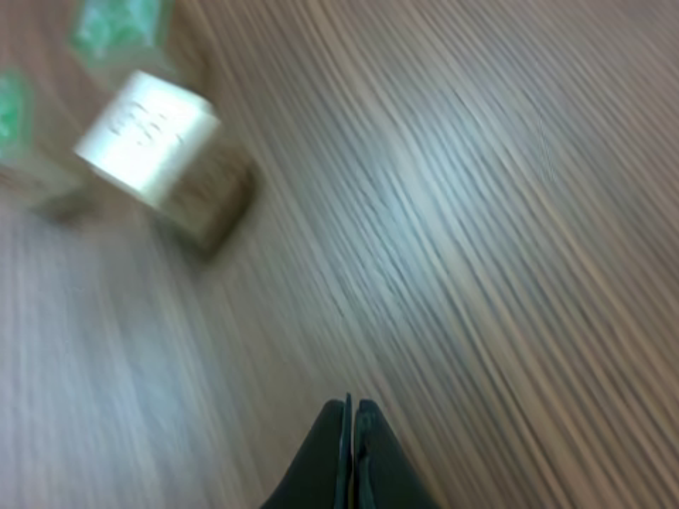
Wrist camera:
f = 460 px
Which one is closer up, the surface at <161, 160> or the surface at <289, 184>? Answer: The surface at <161, 160>
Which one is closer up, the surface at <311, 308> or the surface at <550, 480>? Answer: The surface at <550, 480>
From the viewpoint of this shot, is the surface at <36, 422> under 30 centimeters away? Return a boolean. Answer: True
